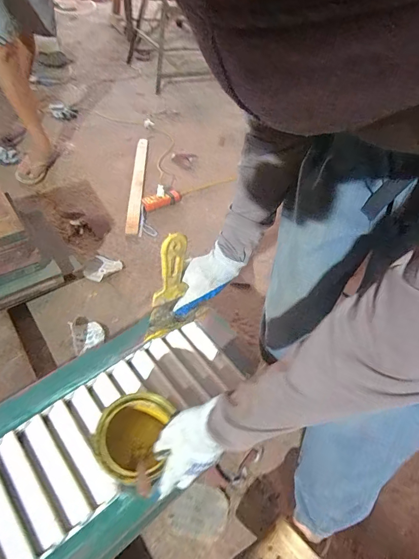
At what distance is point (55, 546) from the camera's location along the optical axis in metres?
0.476

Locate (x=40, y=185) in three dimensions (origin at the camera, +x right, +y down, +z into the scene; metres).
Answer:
(-0.679, -0.379, 1.387)

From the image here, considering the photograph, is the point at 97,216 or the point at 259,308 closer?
the point at 259,308

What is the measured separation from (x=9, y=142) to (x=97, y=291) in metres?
0.944

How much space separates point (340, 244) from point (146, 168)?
122.4 cm

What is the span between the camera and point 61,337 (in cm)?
96.1

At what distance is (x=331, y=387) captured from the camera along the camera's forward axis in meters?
0.276

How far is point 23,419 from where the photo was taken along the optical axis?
0.564 m

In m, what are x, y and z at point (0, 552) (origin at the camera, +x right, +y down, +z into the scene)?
(-0.278, 0.362, 0.470)

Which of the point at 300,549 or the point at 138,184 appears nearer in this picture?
the point at 300,549

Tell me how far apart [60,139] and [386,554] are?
1.854 m

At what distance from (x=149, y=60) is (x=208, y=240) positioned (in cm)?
182.9

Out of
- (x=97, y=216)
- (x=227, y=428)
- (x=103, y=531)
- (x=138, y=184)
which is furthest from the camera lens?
(x=138, y=184)

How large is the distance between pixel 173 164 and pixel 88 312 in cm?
86.7

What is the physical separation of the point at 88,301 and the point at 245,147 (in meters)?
0.762

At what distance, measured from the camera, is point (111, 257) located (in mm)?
1174

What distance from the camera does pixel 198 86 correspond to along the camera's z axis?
2100 millimetres

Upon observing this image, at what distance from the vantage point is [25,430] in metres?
0.555

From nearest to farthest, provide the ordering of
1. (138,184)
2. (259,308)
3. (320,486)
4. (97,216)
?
1. (320,486)
2. (259,308)
3. (97,216)
4. (138,184)

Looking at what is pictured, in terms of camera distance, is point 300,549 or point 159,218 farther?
point 159,218

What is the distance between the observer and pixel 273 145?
44.3cm

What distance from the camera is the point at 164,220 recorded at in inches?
52.19

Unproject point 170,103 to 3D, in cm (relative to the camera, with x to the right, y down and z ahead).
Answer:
(-22.8, -102.2, 199.2)
